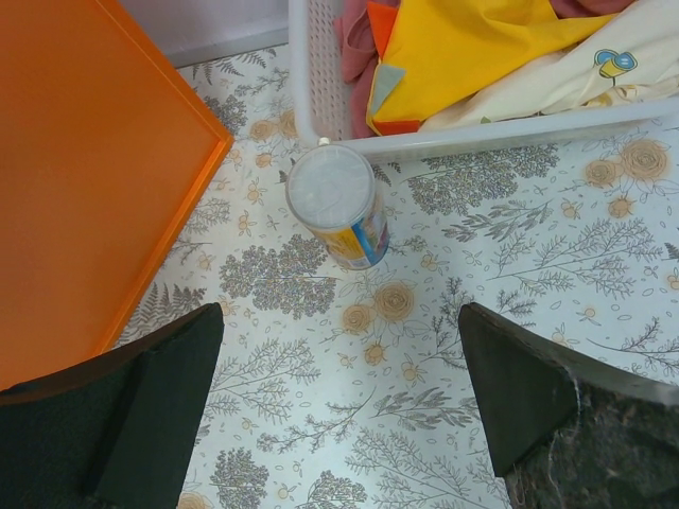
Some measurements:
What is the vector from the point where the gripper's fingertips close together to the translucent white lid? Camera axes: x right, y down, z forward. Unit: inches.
-0.3, -2.9, 5.8
